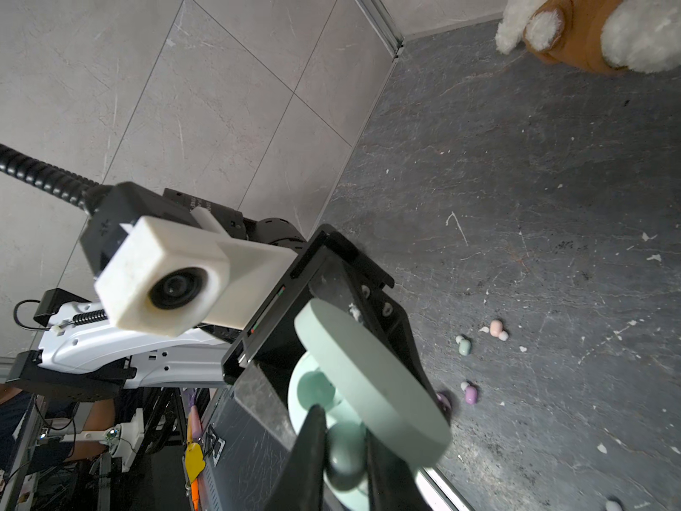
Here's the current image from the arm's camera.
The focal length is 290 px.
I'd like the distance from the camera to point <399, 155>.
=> 635 millimeters
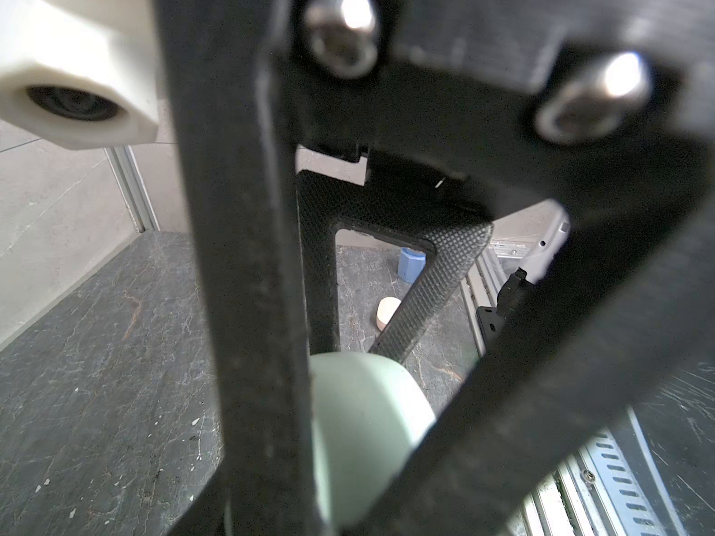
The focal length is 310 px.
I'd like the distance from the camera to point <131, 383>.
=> 405 millimeters
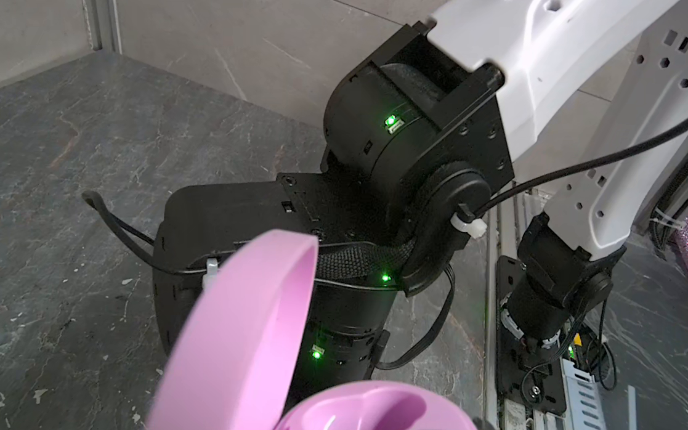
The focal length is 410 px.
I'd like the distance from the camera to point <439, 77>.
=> 175 millimeters
